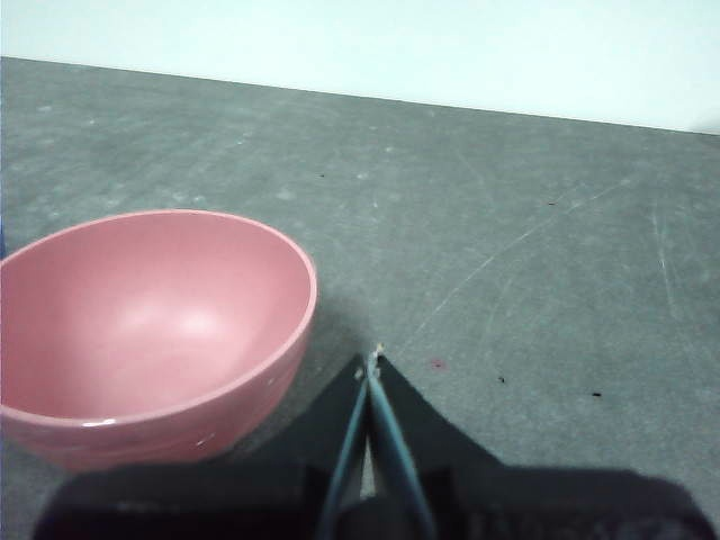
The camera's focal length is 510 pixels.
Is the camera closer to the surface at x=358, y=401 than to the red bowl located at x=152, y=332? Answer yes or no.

Yes.

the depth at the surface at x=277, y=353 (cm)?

19.4 centimetres.

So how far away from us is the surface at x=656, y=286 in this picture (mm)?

386 millimetres.

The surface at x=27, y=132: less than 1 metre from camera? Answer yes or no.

Yes.

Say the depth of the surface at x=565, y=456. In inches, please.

10.1 inches.

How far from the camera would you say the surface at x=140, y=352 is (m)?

0.274 metres.

